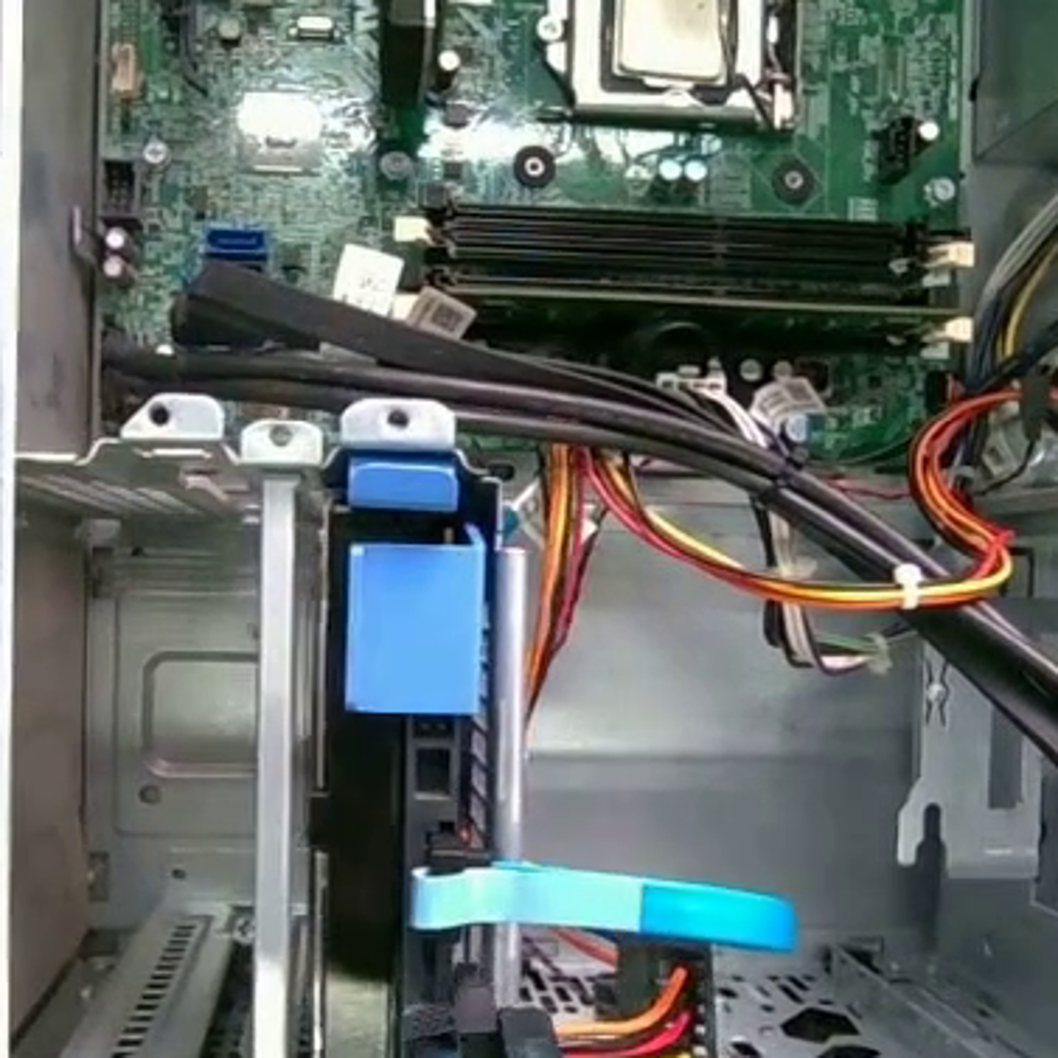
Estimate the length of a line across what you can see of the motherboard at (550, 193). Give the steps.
Actual size: about 24.2 cm
Endpoints: (102, 193), (958, 193)
Size in the image = 958 - 102 = 856 px
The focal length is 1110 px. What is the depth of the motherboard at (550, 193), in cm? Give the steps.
Depth = focal length * actual size / size in the image = 1110 * 24.2 / 856 = 31.4 cm
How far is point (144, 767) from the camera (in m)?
0.321
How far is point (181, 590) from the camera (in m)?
0.321
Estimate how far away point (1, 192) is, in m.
0.156
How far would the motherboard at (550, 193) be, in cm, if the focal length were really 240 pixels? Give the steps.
Depth = focal length * actual size / size in the image = 240 * 24.2 / 856 = 6.8 cm
